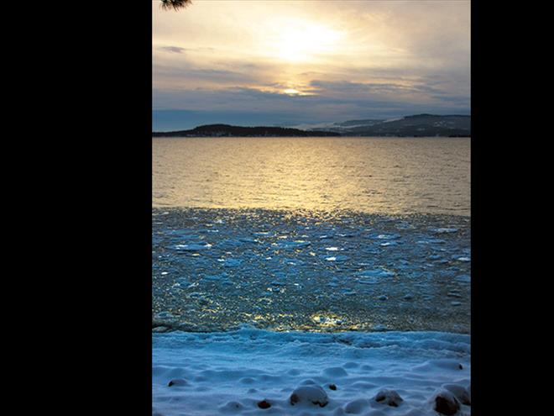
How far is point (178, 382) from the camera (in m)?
4.066
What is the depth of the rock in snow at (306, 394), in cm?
368.2
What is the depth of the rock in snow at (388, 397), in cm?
366.5
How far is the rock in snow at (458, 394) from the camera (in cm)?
378.7
